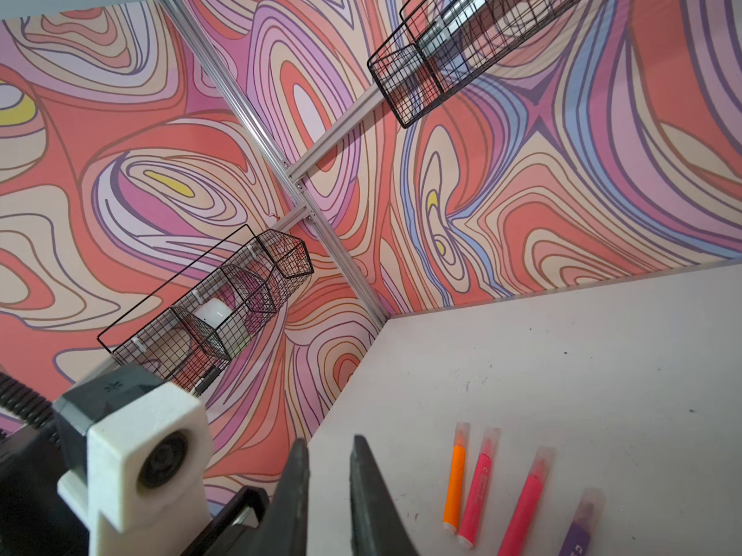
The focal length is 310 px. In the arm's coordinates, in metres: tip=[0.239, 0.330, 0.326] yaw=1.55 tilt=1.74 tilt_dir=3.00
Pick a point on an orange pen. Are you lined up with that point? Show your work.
Orange pen: at (462, 431)
Where the gripper would land if it went straight down: below the image
Offset right in the image ≈ 0.023 m
Offset up in the image ≈ 0.309 m
Image right, in the arm's axes = (cos(yaw), sin(yaw)) = (cos(1.55), sin(1.55)) = (0.021, 1.000)
Image up, in the arm's axes = (-sin(yaw), cos(yaw)) = (-1.000, 0.021)
Move = offset right * image right + offset up * image up = 0.023 * (0.021, 1.000) + 0.309 * (-1.000, 0.021) = (-0.309, 0.029) m
Goal = tip + move = (0.239, 0.330) + (-0.309, 0.029) = (-0.070, 0.359) m
Distance to move = sqrt((-0.309)^2 + 0.029^2) = 0.310 m
Lined up (within 0.02 m)? 0.310 >= 0.02, so no
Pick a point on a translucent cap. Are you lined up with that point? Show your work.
Translucent cap: at (589, 512)
Where the gripper would land if it went straight down: below the image
Offset right in the image ≈ 0.091 m
Offset up in the image ≈ 0.160 m
Image right, in the arm's axes = (cos(yaw), sin(yaw)) = (cos(1.55), sin(1.55)) = (0.021, 1.000)
Image up, in the arm's axes = (-sin(yaw), cos(yaw)) = (-1.000, 0.021)
Move = offset right * image right + offset up * image up = 0.091 * (0.021, 1.000) + 0.160 * (-1.000, 0.021) = (-0.158, 0.094) m
Goal = tip + move = (0.239, 0.330) + (-0.158, 0.094) = (0.081, 0.424) m
Distance to move = sqrt((-0.158)^2 + 0.094^2) = 0.184 m
Lined up (within 0.02 m)? 0.184 >= 0.02, so no
